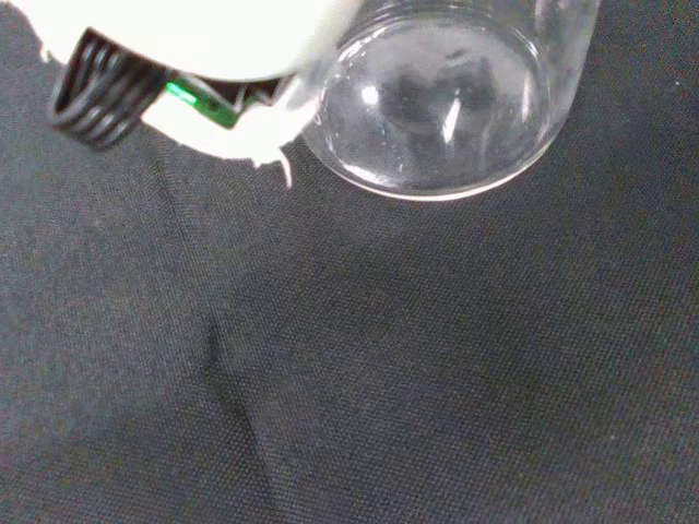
Estimate, in the real 3D scene, the distance from the surface at 75,268 to the surface at 372,483. A rough figure will do.
approximately 8 centimetres
How much distance separates the camera from the surface at 417,107? A rough figure will do.
approximately 16 centimetres
What's the depth to the surface at 431,278? A rough figure will do.
approximately 14 centimetres
What's the depth to the surface at 34,234? A rough figure will do.
approximately 16 centimetres
Based on this photo, what's the distance between the surface at 431,278 and the surface at 358,450? A rough figure will do.
approximately 4 centimetres
